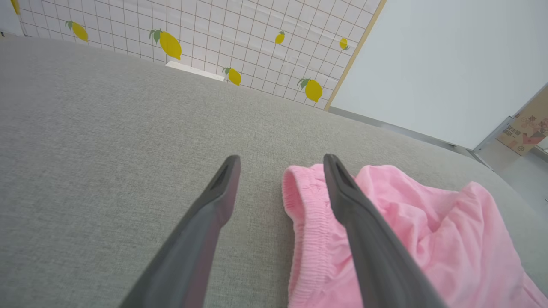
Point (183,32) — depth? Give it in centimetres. The depth is 74.7 cm.
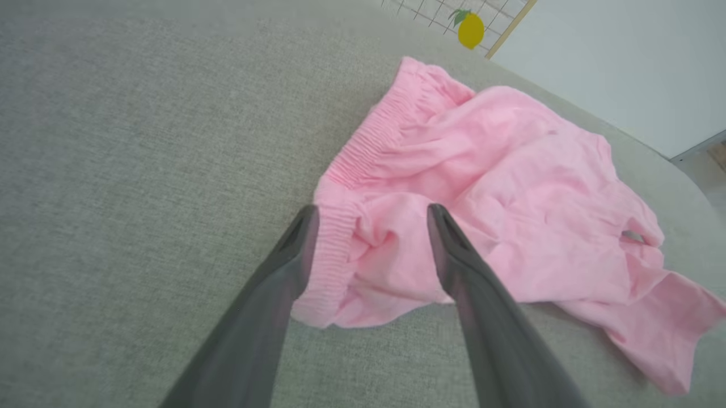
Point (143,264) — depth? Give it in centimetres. The depth is 12.2 cm.
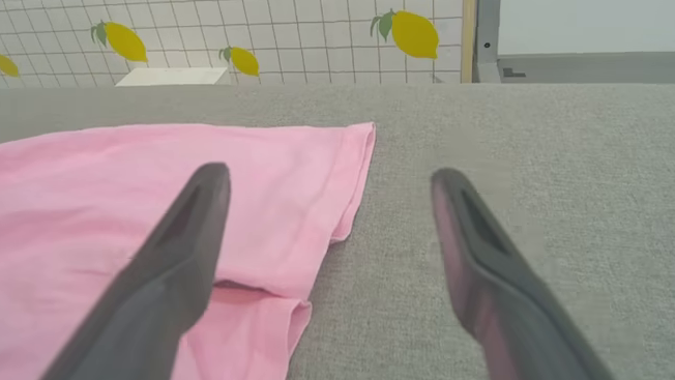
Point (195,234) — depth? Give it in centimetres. The depth is 8.9 cm.
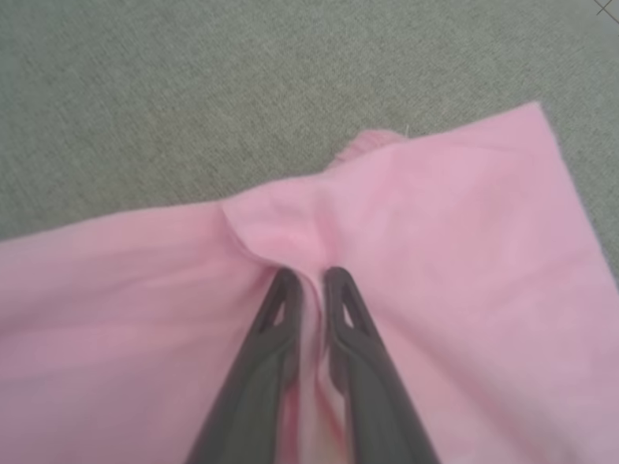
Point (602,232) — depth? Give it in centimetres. The depth is 16.3 cm.
